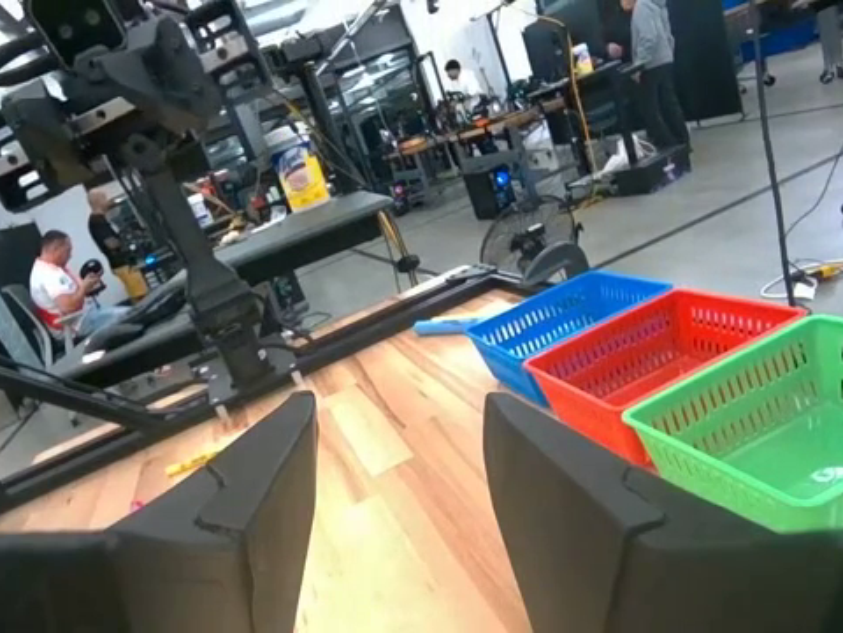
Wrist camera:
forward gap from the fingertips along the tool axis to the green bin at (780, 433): 0.21 metres.
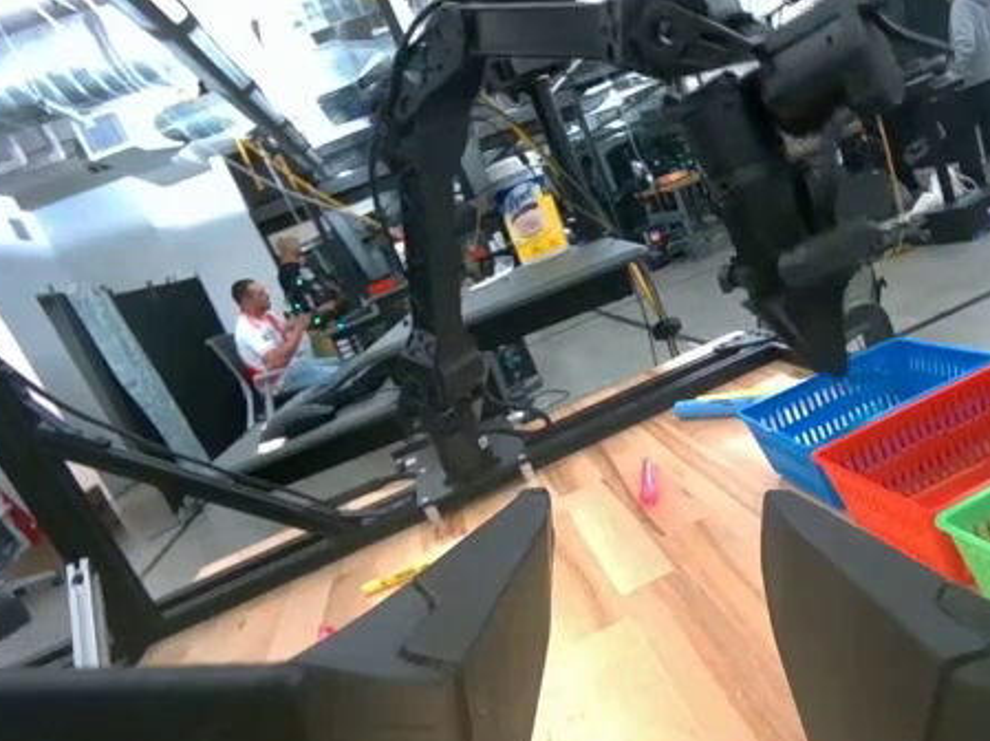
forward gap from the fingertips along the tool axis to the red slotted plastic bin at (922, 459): 0.32 metres.
